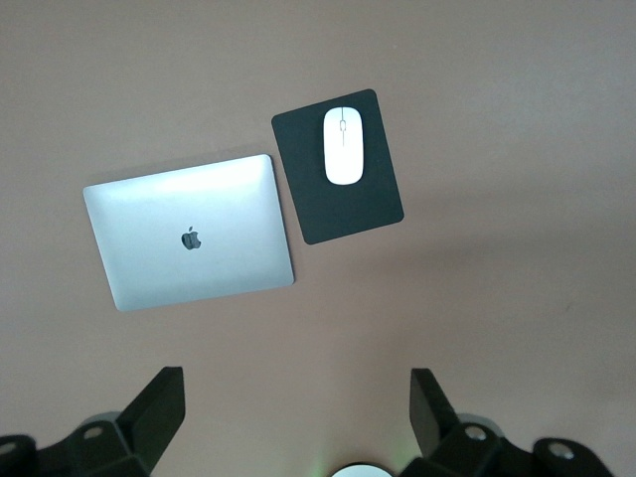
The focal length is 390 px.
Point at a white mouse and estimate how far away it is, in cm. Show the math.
Position in the image: (343, 121)
Edge pixels: (341, 107), (345, 183)
Apparent size = sqrt((345 - 341)^2 + (183 - 107)^2) = 76 px
True size ≈ 11.2 cm
Distance = focal length * true size / apparent size = 390 * 11.2 / 76 = 57.5 cm
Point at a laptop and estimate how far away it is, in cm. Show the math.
Position in the image: (191, 234)
Edge pixels: (100, 252), (282, 218)
Apparent size = sqrt((282 - 100)^2 + (252 - 218)^2) = 185 px
True size ≈ 30.5 cm
Distance = focal length * true size / apparent size = 390 * 30.5 / 185 = 64.3 cm
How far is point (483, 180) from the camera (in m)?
0.61
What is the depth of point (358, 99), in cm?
58.3
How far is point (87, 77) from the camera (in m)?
0.58
